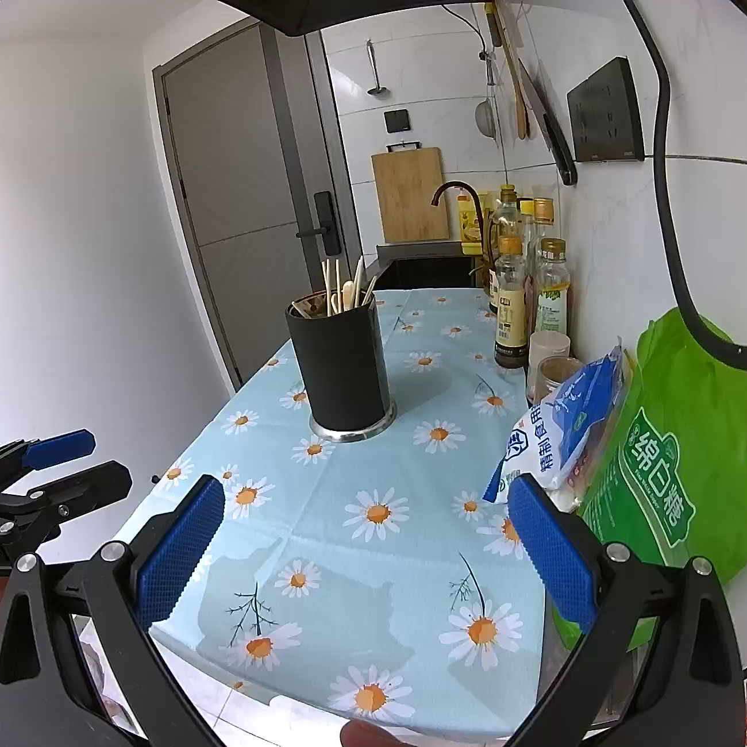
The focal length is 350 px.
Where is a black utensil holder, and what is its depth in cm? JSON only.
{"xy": [340, 349], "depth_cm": 38.1}
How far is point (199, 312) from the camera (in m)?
1.78
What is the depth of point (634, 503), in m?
0.15
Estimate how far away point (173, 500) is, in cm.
38.3
